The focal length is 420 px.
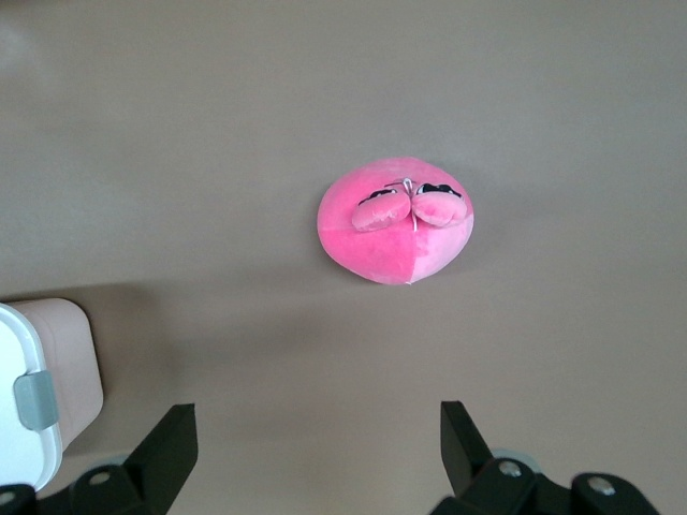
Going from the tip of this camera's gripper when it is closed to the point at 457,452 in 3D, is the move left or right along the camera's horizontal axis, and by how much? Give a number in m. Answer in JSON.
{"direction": "right", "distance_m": 0.045}

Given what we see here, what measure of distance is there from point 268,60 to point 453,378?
51.9 centimetres

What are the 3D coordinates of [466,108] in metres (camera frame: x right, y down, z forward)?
(0.163, -0.204, 0.561)

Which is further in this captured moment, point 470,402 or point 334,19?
point 470,402

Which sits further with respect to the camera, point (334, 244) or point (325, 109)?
point (325, 109)

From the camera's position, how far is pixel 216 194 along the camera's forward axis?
23.08 inches

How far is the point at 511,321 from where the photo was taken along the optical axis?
596 millimetres

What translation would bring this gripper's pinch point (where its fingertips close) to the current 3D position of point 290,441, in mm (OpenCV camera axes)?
(-74, 218, 465)

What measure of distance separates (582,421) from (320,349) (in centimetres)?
40.3

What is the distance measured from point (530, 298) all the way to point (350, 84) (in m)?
0.392

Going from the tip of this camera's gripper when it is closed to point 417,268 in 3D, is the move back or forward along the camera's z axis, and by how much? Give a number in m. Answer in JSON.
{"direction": "forward", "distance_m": 0.301}

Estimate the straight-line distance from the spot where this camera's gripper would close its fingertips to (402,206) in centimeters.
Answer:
26.9

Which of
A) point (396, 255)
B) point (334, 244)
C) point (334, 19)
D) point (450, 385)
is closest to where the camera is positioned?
point (396, 255)

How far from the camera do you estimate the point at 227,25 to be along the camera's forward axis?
0.557 m

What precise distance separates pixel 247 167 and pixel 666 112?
57.3 centimetres

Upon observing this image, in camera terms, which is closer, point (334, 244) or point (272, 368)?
point (334, 244)

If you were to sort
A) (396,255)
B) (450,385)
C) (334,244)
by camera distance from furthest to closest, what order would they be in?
1. (450,385)
2. (334,244)
3. (396,255)

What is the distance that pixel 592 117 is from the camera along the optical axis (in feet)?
1.827

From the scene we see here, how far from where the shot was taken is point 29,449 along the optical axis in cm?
47.2

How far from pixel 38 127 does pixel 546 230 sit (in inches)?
28.73

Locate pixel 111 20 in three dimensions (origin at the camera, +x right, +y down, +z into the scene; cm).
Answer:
(-31.9, -32.4, 55.9)

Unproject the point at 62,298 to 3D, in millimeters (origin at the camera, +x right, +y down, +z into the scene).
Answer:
(-415, 58, 604)

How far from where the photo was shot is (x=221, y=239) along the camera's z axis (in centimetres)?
59.4

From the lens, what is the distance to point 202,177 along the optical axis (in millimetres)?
584

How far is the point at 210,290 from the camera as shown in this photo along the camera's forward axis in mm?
604

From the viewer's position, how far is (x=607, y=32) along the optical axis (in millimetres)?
543

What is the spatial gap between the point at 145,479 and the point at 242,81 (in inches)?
21.72
